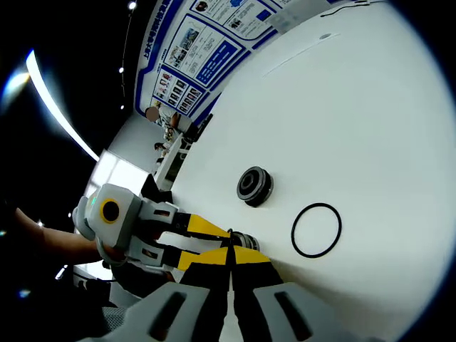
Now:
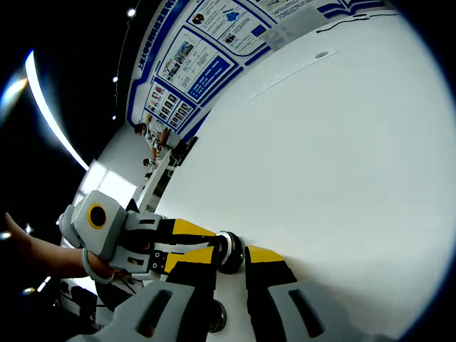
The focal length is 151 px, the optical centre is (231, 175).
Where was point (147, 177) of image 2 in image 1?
[159, 162]
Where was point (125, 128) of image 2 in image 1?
[135, 116]
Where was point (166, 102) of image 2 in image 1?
[174, 89]
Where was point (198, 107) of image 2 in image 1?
[207, 91]
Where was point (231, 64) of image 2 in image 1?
[238, 48]
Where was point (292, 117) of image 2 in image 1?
[299, 87]
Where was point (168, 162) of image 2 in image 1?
[180, 146]
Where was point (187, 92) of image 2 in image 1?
[196, 77]
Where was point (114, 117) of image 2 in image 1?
[122, 107]
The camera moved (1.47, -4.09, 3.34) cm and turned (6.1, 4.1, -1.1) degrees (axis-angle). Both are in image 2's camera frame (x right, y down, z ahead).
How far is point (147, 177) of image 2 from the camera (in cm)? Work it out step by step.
Same point in image 1: (159, 162)
Lens distortion: too large to triangulate
Depth by eye: about 293.6 cm
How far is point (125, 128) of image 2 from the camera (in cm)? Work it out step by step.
Same point in image 1: (135, 116)
Lens distortion: too large to triangulate
Depth by eye: about 390.6 cm
